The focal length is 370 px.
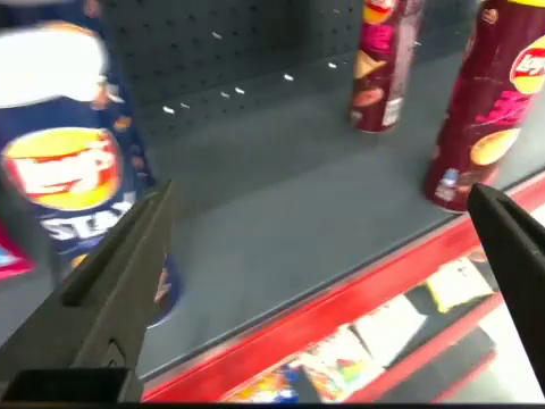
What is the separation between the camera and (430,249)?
34.2 cm

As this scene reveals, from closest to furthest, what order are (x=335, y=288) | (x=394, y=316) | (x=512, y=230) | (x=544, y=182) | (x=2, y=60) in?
(x=512, y=230), (x=2, y=60), (x=335, y=288), (x=544, y=182), (x=394, y=316)

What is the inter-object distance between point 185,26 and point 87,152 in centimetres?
30.2

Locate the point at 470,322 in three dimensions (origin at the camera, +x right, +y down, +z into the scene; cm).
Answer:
(42.2, 25.1, 74.9)

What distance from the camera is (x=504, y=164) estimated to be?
0.417m

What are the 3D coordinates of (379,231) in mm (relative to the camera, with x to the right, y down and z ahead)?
(104, 26, 351)

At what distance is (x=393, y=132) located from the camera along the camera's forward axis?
476 millimetres

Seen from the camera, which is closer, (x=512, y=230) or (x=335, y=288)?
(x=512, y=230)

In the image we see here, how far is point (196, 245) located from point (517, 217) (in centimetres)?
28.9

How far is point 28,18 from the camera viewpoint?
267mm

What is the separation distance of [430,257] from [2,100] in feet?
1.111

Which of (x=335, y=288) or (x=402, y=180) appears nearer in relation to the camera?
(x=335, y=288)

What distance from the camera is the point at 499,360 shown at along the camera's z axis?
1066 mm

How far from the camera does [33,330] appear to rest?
2.94 inches

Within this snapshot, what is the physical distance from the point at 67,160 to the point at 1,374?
0.443 feet

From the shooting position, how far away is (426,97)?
54.0 cm

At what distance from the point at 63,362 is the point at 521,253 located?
0.107 m

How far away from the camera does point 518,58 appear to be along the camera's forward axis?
0.869 ft

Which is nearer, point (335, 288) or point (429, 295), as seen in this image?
point (335, 288)

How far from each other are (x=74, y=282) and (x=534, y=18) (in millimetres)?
315

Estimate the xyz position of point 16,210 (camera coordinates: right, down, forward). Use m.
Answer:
(-0.270, 0.007, 0.406)

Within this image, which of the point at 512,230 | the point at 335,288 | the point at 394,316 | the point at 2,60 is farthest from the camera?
the point at 394,316

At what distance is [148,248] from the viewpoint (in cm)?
10.4
